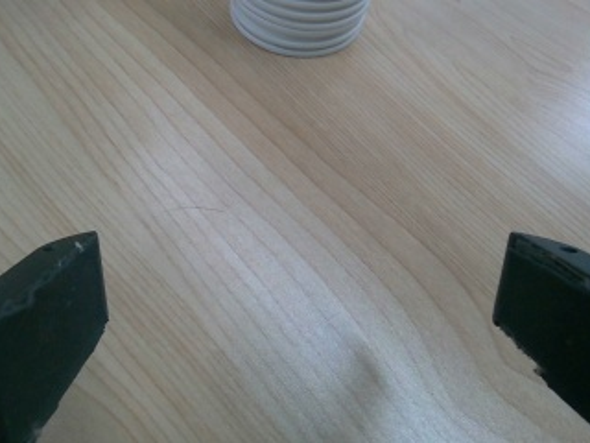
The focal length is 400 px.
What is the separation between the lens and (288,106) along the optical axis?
187mm

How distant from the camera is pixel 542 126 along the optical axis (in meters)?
0.204

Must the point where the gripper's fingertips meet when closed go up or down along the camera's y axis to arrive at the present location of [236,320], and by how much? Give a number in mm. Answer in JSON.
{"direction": "down", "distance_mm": 27}

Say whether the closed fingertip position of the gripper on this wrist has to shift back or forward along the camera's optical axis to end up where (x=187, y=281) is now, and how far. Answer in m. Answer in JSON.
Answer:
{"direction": "forward", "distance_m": 0.027}

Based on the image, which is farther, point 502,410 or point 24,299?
point 502,410

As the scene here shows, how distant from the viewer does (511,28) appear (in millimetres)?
241

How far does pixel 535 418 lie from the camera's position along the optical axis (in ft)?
0.451

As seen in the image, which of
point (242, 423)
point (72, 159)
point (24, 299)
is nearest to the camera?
point (24, 299)

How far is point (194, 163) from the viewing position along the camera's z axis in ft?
0.538

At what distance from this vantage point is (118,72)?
18.2 cm

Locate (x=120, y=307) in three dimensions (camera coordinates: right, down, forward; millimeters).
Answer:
(-60, 29, 132)

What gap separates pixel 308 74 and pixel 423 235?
9.6cm

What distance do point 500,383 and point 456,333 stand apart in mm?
20

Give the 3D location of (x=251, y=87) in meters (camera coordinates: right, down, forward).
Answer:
(-0.021, -0.064, 0.190)

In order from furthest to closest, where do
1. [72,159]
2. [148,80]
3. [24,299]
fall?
[148,80] > [72,159] > [24,299]

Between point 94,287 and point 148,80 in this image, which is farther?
point 148,80

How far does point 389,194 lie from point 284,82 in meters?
0.075

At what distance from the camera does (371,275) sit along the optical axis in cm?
15.2

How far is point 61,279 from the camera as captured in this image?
0.069 metres

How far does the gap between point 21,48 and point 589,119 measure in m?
0.281

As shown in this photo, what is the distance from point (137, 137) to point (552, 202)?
0.595 feet

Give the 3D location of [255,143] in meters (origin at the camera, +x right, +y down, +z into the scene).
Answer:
(-0.018, -0.034, 0.174)

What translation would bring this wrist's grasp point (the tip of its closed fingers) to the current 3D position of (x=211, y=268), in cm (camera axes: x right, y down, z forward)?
(-3.0, 1.1, 3.1)

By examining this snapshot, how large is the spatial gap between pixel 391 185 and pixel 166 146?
0.317 ft

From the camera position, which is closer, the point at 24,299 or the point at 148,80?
the point at 24,299

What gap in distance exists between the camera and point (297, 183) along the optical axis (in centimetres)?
16.7

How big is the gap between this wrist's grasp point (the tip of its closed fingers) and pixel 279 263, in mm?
38
